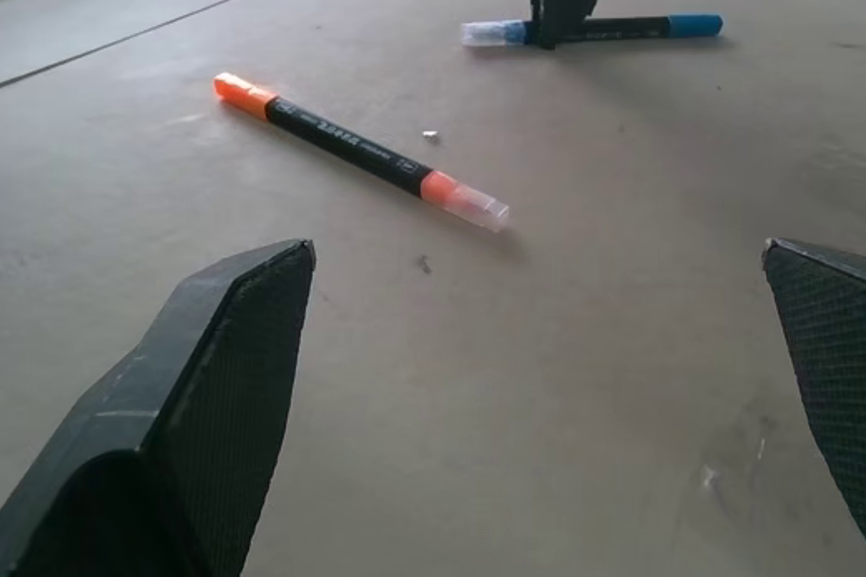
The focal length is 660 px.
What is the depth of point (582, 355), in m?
0.206
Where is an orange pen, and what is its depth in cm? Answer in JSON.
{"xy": [393, 167], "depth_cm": 25.9}
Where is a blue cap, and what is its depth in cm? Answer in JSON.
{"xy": [683, 25], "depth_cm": 35.7}
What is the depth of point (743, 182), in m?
0.272
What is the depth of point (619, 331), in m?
0.213
